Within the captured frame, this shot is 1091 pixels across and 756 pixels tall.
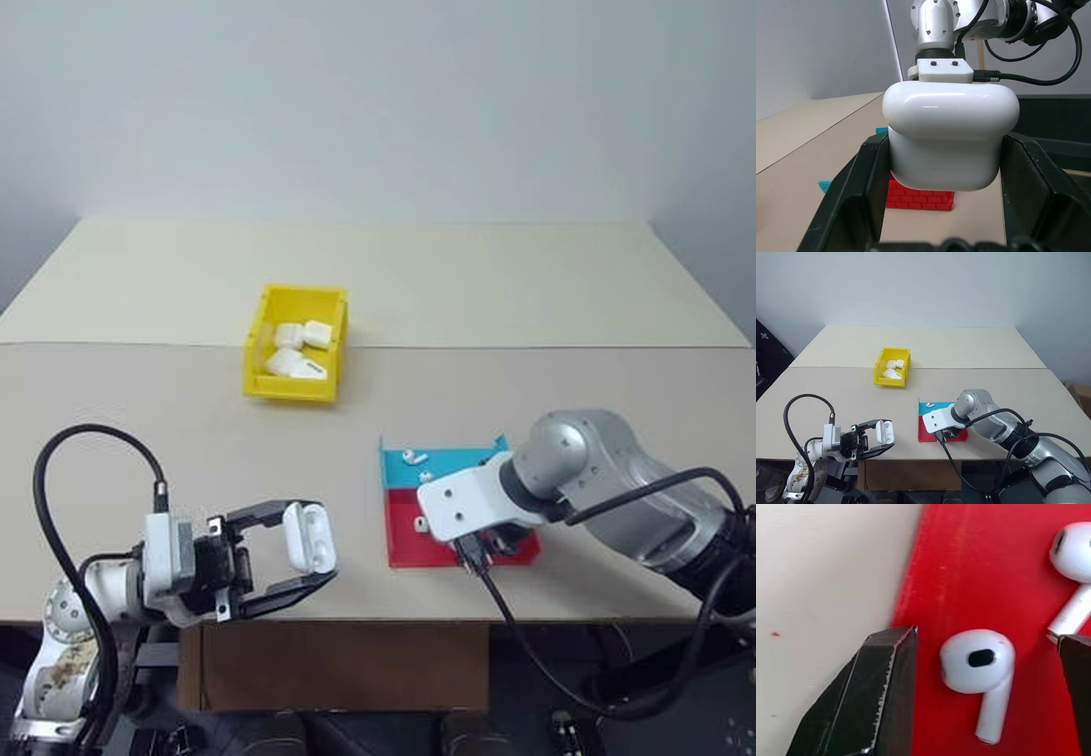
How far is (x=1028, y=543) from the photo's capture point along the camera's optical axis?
0.103 m

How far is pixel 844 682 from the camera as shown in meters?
0.080

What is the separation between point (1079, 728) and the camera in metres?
0.099

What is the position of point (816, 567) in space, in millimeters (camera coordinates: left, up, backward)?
(25, 14, -103)

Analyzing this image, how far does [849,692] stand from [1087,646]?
5.4cm

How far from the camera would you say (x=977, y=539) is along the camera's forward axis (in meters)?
0.102

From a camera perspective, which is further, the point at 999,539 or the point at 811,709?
the point at 999,539

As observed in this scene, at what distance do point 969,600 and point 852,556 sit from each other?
2.9 cm

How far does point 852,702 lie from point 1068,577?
63 millimetres

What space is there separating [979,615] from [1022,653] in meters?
0.015

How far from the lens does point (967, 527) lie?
0.101 meters

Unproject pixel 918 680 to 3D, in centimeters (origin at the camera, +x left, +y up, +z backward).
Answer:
(0.1, -1.2, -10.8)

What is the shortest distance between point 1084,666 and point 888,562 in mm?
51

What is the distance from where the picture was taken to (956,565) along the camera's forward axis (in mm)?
102

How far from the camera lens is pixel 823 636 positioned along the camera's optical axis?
10.6 cm

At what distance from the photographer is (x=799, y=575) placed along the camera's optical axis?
103mm

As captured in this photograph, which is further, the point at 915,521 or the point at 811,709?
the point at 915,521

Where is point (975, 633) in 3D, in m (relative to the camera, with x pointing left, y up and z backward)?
(-0.012, -0.001, -0.101)

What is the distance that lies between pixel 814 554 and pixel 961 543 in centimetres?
3.4

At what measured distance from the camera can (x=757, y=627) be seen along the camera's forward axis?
10.5 centimetres
